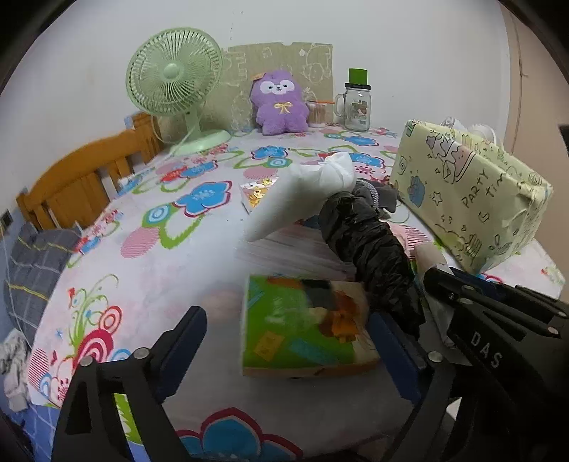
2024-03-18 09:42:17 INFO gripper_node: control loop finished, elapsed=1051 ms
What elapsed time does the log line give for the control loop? The log line gives an elapsed time of 1051 ms.
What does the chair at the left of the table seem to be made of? The chair's frame seems to be made of wood.
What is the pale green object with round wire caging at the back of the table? An electric fan
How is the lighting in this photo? Bright and fairly even
If you stretched a string from the printed tablecloth at pixel (149, 256) straight to the purple plush toy at pixel (280, 103), how long would it be, in millimeters? Digits only. 473
How far is the purple plush toy at pixel (280, 103) from me, looking through this camera, in millimeters? Digits only. 461
